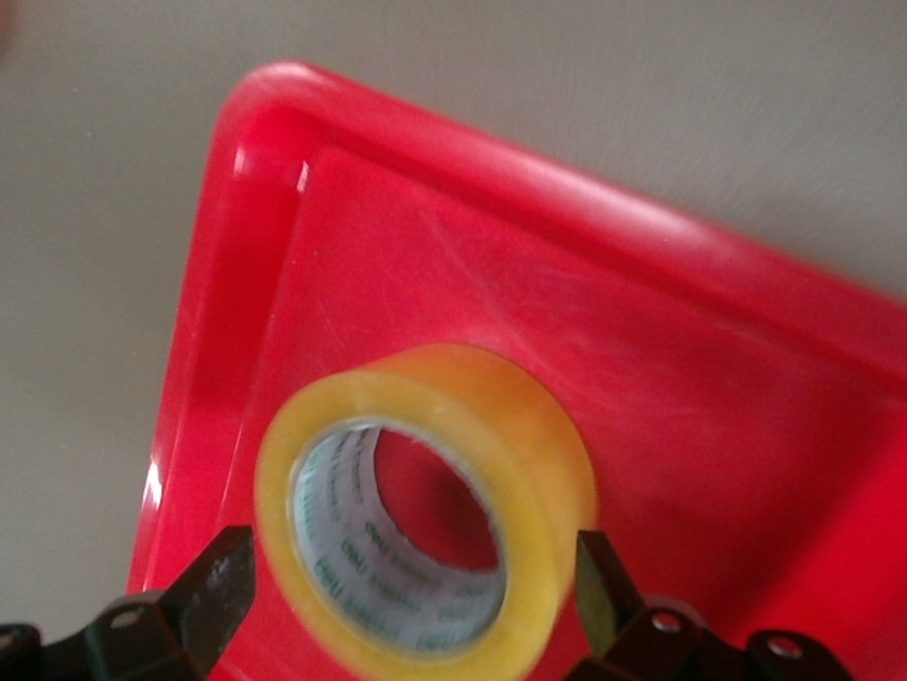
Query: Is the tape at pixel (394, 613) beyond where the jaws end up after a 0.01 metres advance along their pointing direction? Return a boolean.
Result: True
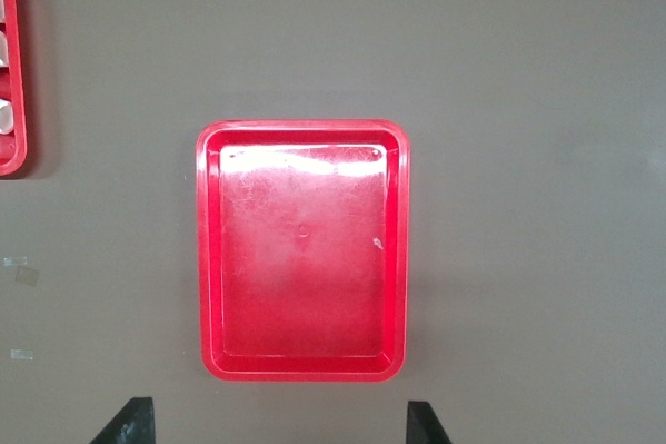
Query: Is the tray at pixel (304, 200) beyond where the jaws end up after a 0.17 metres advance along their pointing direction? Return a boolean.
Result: True
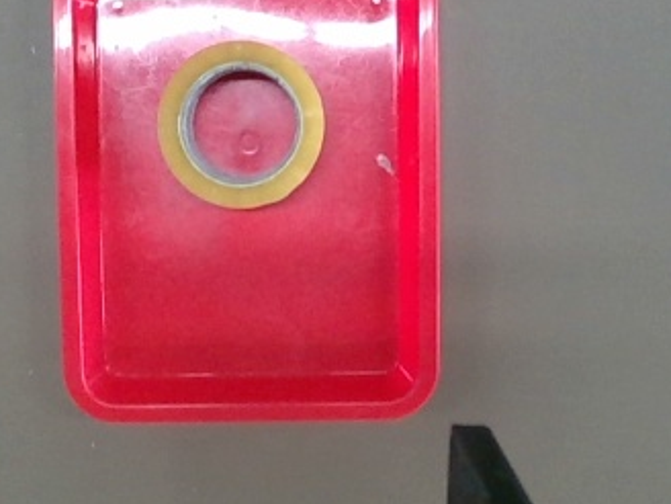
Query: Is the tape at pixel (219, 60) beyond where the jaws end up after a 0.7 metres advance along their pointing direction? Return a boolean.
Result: False
